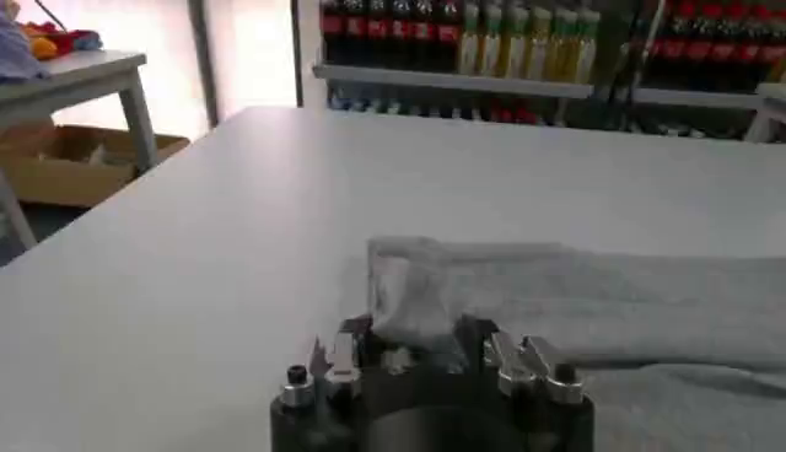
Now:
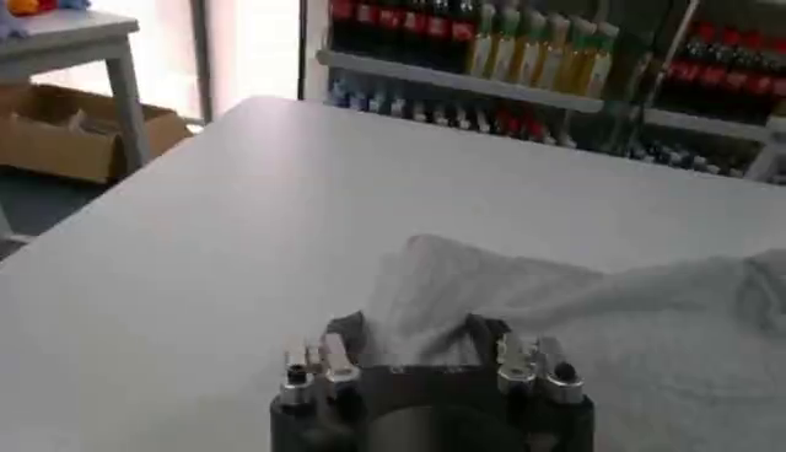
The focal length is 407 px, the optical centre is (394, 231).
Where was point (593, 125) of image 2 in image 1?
[586, 112]
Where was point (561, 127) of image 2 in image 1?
[555, 116]
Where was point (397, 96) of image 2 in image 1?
[392, 101]
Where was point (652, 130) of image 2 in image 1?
[645, 109]
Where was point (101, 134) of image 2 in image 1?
[120, 166]
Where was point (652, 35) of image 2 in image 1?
[632, 17]
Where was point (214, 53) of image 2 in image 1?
[218, 79]
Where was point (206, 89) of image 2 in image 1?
[214, 113]
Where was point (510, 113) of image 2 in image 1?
[503, 107]
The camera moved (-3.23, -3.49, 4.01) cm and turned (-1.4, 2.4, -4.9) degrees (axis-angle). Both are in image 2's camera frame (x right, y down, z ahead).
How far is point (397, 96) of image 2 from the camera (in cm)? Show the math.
In image 1: (392, 101)
Lens distortion: small
Corrected for the turn = (392, 101) rotated by (1.4, -2.4, 4.9) degrees = (387, 89)
Parallax in x = 387 - 397 = -10 px
Pixels from centre = 387 - 394 = -7 px
Depth = (focal length * move right - pixels from centre * move ahead) / parallax = (407 * (-3.23) - (-7) * 4.01) / (-10) = (-1314.61 - (-28.07)) / (-10) = -1286.54 / (-10) = 128.7 cm
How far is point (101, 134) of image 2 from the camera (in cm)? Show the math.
In image 1: (120, 166)
Lens distortion: small
Corrected for the turn = (120, 166) rotated by (1.4, -2.4, 4.9) degrees = (100, 129)
Parallax in y = 129 - 134 = -5 px, too small to triangulate
Depth: about 155.4 cm
